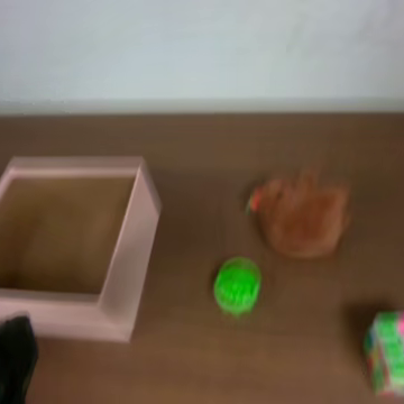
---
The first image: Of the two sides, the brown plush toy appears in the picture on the right.
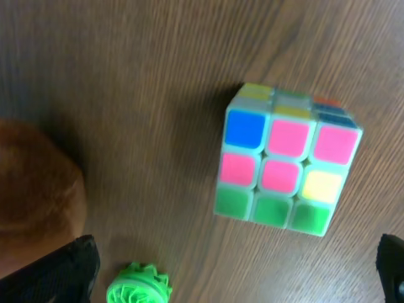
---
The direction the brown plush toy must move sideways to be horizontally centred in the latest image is right.
